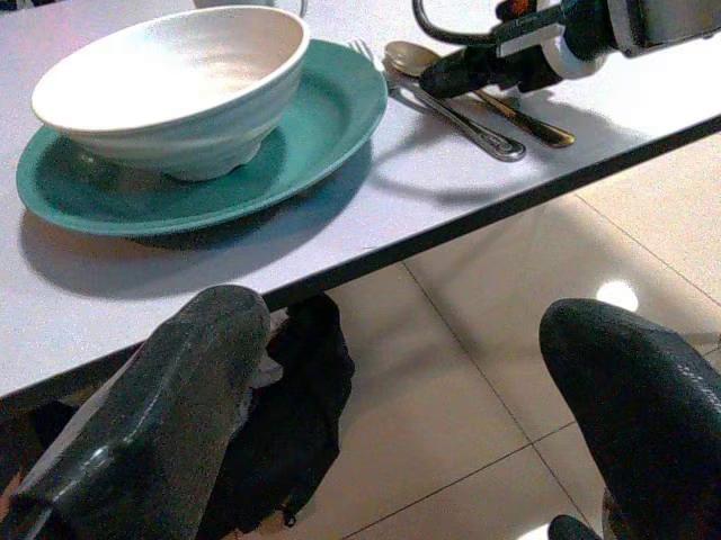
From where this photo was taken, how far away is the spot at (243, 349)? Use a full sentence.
The range from the camera to the spot at (243, 349) is 8.7 centimetres.
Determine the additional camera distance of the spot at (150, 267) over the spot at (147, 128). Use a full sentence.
The extra depth of the spot at (150, 267) over the spot at (147, 128) is 3.0 centimetres.
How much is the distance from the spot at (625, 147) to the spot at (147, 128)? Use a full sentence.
The segment joining the spot at (625, 147) and the spot at (147, 128) has a length of 24.1 centimetres.
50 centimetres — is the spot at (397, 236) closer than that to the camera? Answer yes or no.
yes
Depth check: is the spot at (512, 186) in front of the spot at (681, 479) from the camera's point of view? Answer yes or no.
no
